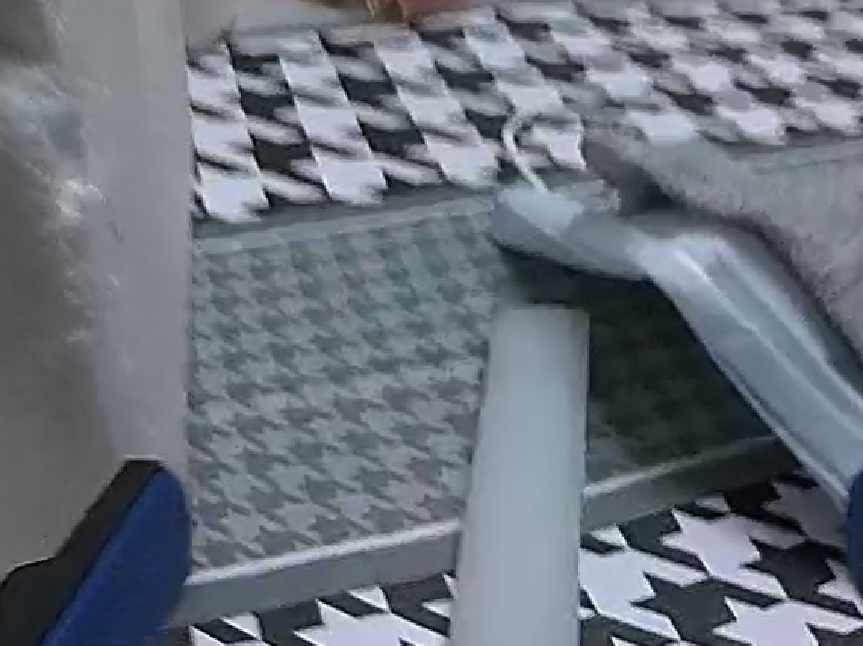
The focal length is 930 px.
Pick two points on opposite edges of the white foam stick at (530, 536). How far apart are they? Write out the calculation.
Physical size ≈ 2.2 cm
Edges: (463, 530), (579, 542)
Size in pixels = √((579 − 463)² + (542 − 530)²) = 117 px
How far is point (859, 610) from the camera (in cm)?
16.5
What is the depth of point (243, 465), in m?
0.186
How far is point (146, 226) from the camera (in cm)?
15.7
